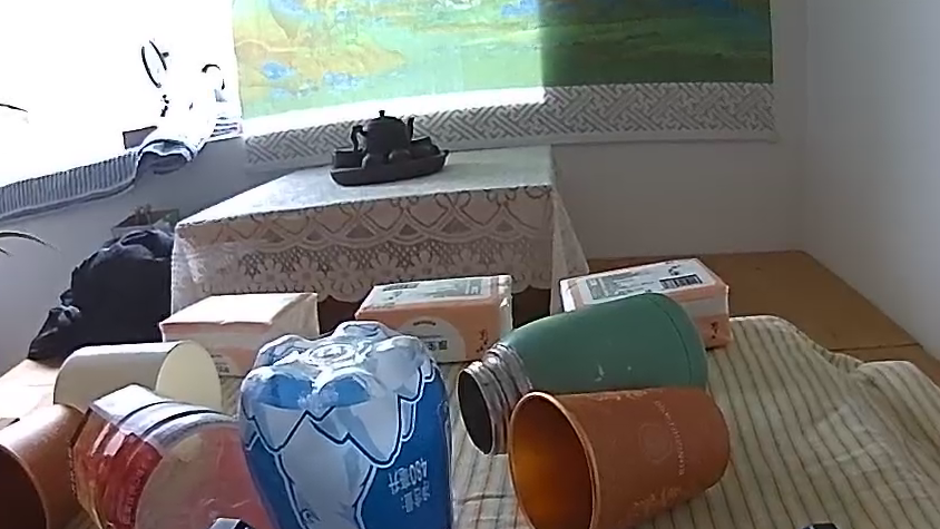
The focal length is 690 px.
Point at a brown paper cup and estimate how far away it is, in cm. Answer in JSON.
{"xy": [596, 466], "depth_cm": 26.6}
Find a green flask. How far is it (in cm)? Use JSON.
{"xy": [639, 340], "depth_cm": 35.1}
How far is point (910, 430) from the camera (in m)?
0.391
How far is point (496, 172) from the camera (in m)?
1.310
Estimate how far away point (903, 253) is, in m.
1.232
